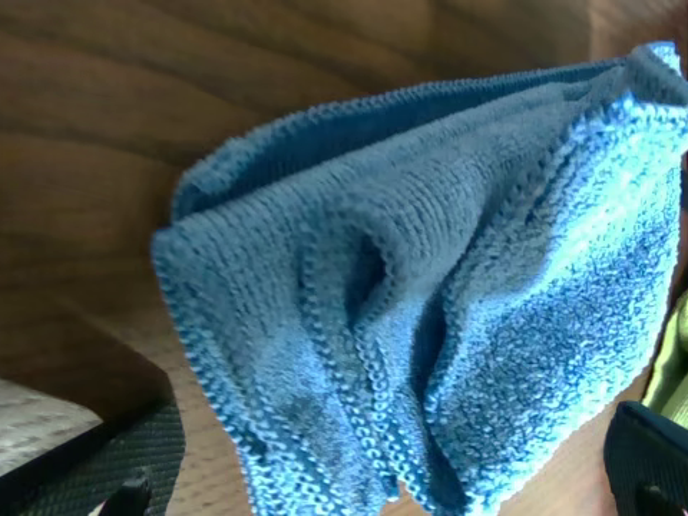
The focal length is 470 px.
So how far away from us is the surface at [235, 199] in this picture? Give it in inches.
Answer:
3.6
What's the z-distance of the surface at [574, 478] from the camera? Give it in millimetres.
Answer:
263
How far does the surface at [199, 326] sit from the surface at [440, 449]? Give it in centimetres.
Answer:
6.0
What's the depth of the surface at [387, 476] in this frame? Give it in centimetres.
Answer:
10.1
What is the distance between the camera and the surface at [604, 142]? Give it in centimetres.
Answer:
8.4
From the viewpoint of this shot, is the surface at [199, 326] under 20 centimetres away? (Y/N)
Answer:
Y.
